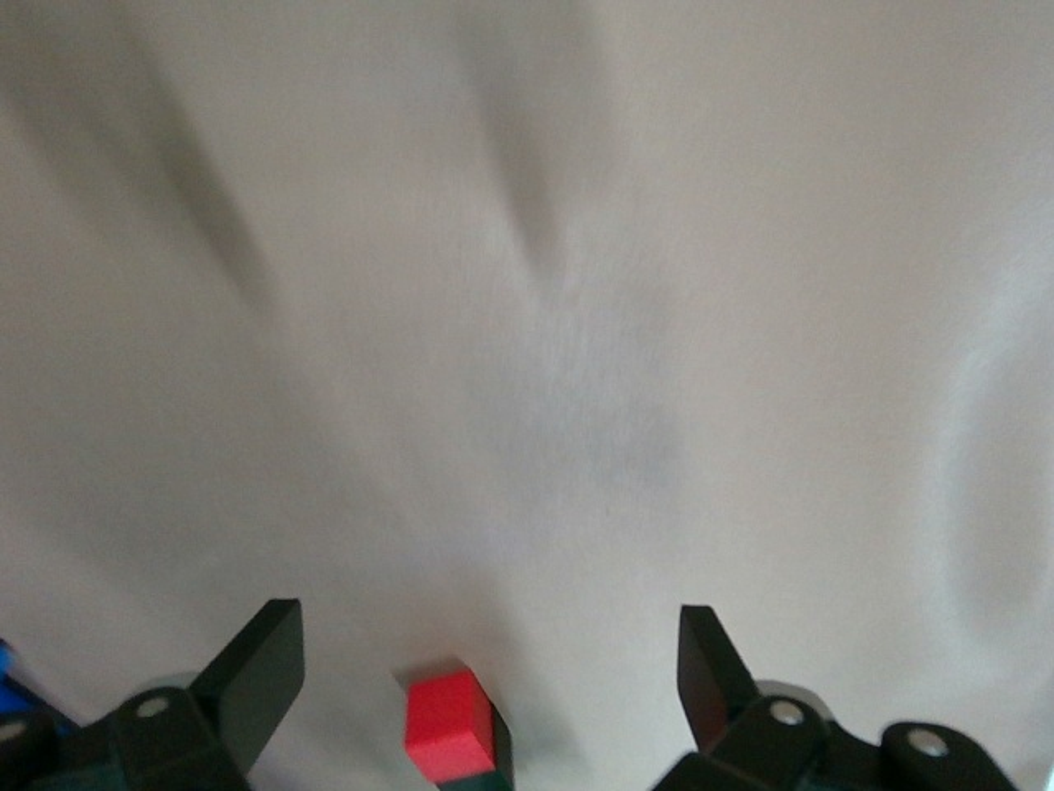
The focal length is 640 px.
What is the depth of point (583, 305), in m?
0.21
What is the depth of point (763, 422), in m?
0.24
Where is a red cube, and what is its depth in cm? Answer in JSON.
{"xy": [448, 740], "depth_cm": 28.2}
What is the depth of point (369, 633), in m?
0.29
